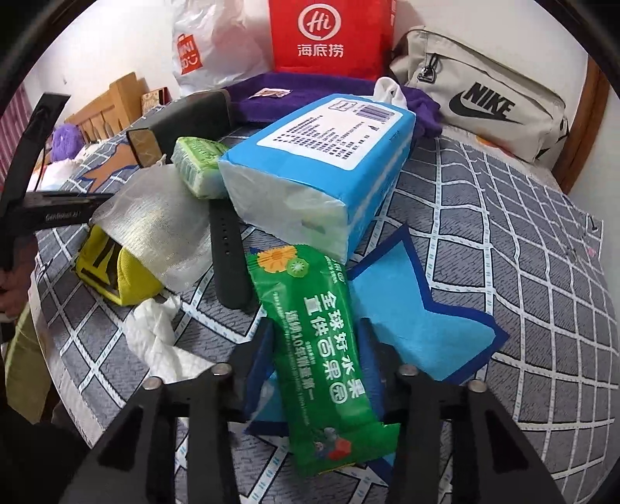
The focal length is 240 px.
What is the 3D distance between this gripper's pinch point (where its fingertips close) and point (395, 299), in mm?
48

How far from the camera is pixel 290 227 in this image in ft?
0.463

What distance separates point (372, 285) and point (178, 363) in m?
0.116

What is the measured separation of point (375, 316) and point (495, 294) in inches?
3.27

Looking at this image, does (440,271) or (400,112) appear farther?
(400,112)

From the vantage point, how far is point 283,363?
0.102 metres

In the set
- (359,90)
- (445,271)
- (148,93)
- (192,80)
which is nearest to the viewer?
(445,271)

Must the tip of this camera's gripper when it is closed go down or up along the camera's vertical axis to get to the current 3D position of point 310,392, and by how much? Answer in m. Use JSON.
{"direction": "down", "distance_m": 0.020}

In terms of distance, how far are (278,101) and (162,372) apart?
1.301ft

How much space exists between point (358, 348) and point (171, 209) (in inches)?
5.71

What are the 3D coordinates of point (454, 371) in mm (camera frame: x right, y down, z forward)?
(71, 55, 98)

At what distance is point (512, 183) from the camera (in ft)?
0.726

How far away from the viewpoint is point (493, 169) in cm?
23.5

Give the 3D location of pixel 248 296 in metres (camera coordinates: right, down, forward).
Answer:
(-0.037, 0.018, 0.129)

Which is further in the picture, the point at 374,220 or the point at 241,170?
the point at 374,220

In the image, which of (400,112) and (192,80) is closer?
(400,112)

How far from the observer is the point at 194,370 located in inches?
3.94

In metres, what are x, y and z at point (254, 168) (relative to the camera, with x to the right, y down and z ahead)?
(-0.033, -0.051, 0.117)

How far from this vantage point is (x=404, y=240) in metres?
0.158

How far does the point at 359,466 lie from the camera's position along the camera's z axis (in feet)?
0.255

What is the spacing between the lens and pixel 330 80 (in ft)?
1.125

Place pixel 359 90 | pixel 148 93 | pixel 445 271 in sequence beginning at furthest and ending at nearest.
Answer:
pixel 148 93, pixel 359 90, pixel 445 271

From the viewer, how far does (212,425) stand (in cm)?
4.7

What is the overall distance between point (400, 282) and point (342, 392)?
0.243 feet

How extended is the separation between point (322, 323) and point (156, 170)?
181mm

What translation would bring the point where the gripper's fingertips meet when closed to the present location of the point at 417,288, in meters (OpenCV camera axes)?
(0.061, -0.022, 0.006)

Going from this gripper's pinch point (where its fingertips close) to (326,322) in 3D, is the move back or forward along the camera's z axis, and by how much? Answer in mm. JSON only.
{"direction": "back", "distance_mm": 18}
